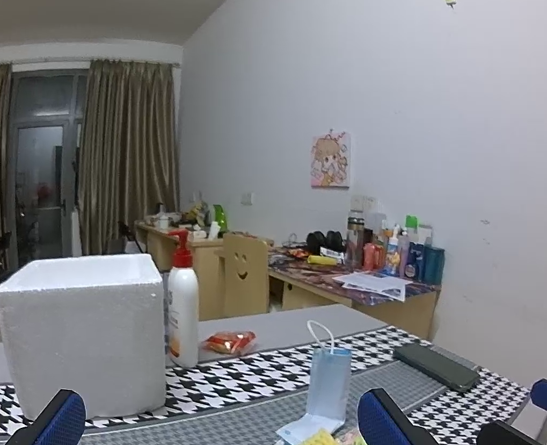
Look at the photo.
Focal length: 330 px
How far is the point at (109, 115) located from the point at (226, 112), in m?
Around 1.59 m, point to point.

is the point at (109, 115) behind the point at (226, 112) depth-wise
Yes

What's the depth of the point at (72, 420) in this frame, in m?
The camera is 0.08 m from the point at (72, 420).

How much distance separates the camera from the point at (89, 142), in m?
3.31 m from the camera.

the point at (301, 238) further than 0.8 m from cam
Yes

Along the viewing direction, how far away is the point at (146, 363), in m?
Maybe 0.30 m.

Depth to the point at (211, 435), please. (in m)
Maybe 0.29 m.

